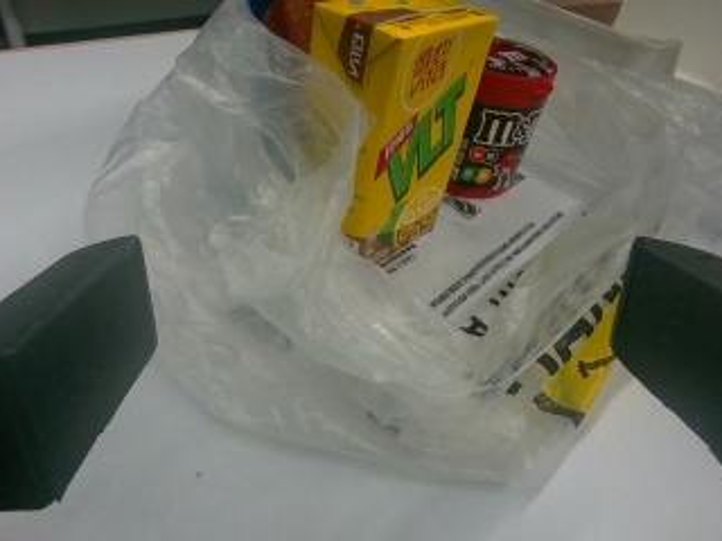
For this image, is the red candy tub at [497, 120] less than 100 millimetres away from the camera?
No.
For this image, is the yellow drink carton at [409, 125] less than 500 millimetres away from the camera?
Yes.
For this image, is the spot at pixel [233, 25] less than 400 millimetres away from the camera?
Yes.
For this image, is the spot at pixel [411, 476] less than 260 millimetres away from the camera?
Yes.
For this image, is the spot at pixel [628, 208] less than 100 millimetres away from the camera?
No.
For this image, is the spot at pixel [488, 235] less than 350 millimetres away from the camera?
Yes.
